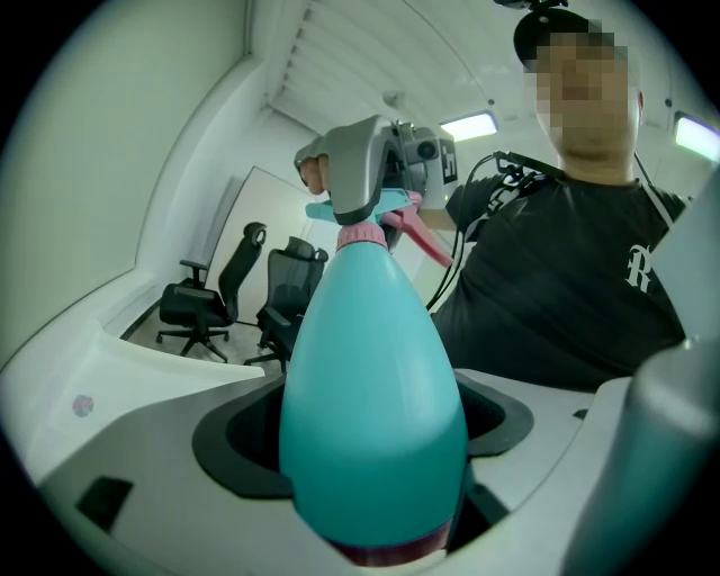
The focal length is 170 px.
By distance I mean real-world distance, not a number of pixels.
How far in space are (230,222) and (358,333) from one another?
2.341 metres

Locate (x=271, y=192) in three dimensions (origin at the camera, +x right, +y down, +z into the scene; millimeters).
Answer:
(-1183, -1205, 1809)

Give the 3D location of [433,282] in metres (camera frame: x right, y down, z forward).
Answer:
(1.660, -0.149, 4.034)

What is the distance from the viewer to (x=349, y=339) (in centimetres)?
7.4

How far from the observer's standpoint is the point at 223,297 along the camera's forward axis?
110.2 centimetres

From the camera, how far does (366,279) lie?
9.3 centimetres

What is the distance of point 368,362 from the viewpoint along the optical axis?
0.222 ft

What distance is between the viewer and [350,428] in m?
0.054

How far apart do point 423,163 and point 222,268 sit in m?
2.323

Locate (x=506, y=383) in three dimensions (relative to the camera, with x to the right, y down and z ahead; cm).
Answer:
(6.8, 4.6, 6.2)

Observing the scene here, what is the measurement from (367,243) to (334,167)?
0.048 metres

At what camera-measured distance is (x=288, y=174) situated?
2.017 m

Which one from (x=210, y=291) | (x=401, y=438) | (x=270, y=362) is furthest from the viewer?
(x=270, y=362)

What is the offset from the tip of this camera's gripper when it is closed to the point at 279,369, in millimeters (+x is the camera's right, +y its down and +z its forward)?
(-846, 728, 1347)

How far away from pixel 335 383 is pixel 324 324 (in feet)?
0.094

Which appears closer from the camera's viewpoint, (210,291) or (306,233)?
(210,291)

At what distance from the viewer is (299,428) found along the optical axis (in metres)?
0.059

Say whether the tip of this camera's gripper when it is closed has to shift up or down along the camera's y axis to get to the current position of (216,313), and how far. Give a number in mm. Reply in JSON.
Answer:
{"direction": "down", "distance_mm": 126}

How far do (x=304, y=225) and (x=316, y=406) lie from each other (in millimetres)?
2434

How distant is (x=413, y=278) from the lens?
3779mm

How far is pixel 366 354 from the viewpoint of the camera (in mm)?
70

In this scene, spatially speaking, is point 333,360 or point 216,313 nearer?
point 333,360

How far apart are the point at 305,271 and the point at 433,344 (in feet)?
5.801

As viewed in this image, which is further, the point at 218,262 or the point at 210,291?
the point at 218,262

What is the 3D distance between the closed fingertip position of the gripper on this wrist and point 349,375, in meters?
0.050

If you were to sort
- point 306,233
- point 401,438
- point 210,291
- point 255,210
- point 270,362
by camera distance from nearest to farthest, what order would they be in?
point 401,438 → point 210,291 → point 270,362 → point 255,210 → point 306,233

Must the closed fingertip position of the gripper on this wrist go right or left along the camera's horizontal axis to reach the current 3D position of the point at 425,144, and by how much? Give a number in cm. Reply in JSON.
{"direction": "right", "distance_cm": 4.7}
